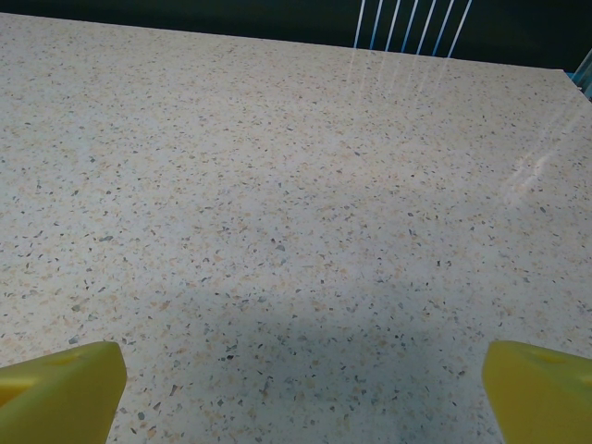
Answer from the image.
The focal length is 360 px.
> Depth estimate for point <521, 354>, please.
0.080 m
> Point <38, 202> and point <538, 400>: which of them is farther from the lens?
Point <38, 202>
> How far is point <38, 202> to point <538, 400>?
0.263 m
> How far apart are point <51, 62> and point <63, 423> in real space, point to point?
0.367 m
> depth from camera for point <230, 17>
0.405 m
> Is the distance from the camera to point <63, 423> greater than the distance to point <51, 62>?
No
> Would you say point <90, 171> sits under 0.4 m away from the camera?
Yes
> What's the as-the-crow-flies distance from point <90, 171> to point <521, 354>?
0.259 m
